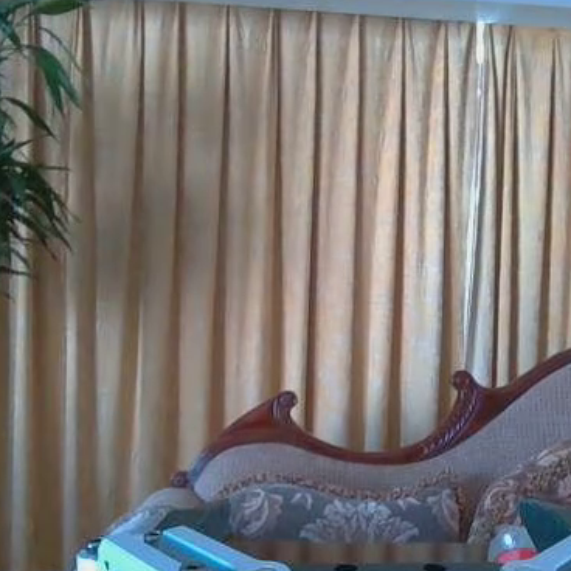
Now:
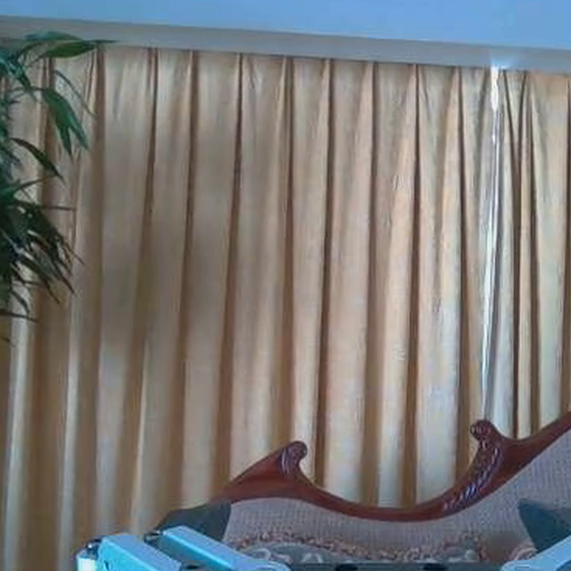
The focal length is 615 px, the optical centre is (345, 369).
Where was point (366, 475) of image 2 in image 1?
[353, 421]
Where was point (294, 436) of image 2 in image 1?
[284, 386]
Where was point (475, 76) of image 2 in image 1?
[461, 31]
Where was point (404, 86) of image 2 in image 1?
[390, 40]
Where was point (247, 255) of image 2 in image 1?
[237, 211]
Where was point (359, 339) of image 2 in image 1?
[346, 293]
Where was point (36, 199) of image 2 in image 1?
[31, 158]
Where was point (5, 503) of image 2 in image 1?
[11, 450]
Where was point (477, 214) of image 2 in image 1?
[460, 171]
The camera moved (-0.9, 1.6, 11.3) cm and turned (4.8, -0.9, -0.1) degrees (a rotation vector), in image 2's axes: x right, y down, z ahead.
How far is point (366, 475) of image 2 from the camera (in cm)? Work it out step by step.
Same point in image 1: (353, 421)
Lens distortion: small
Without the rotation = (353, 421) rotated by (-4.8, 0.9, 0.1) degrees = (363, 473)
Disparity in x = 363 - 366 = -3 px, too small to triangulate
Depth by eye ≈ 231.8 cm
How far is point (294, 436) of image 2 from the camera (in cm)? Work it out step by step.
Same point in image 1: (284, 386)
Lens distortion: small
Without the rotation = (284, 386) rotated by (-4.8, 0.9, 0.1) degrees = (293, 438)
Disparity in y = 438 - 436 = 2 px, too small to triangulate
Depth by eye ≈ 231.6 cm
